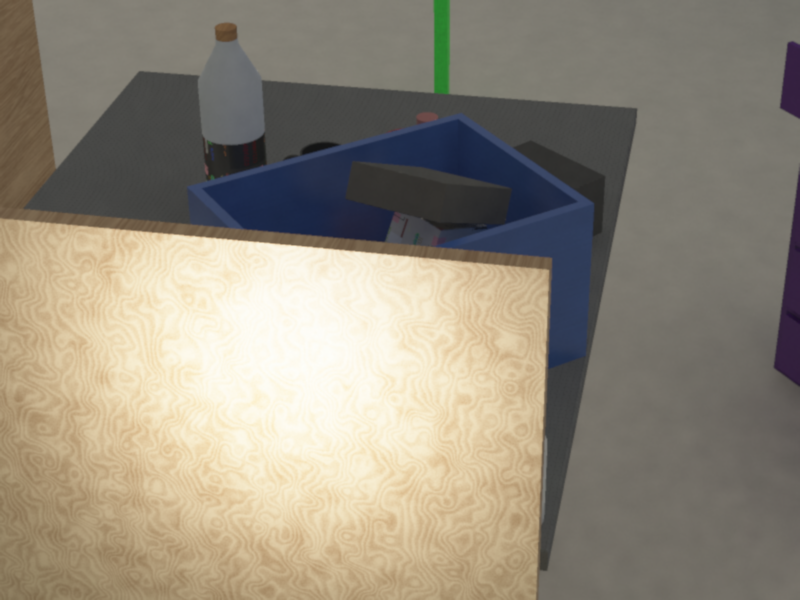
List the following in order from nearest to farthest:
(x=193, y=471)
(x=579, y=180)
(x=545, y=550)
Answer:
(x=193, y=471) < (x=545, y=550) < (x=579, y=180)

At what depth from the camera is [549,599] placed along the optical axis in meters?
2.68

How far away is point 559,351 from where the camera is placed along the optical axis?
2.05 metres

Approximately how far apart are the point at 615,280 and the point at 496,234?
1.67 meters

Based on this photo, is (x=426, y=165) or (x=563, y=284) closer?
(x=563, y=284)

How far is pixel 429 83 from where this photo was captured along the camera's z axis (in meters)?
4.43

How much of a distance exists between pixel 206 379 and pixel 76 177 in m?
1.11

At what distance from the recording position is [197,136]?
8.649ft

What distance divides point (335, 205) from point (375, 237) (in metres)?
0.09

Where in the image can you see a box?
(428,194)

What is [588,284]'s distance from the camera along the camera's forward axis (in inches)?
79.64

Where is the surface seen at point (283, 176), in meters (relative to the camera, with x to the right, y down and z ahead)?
(-0.148, -0.156, 2.067)

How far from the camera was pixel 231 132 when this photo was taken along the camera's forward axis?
7.382 feet

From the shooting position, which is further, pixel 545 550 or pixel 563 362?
pixel 563 362

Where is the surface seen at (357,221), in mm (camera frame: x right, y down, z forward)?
(-56, -104, 2162)

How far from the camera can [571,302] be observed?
2.02 m

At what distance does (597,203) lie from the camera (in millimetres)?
2315

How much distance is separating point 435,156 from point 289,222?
8.80 inches
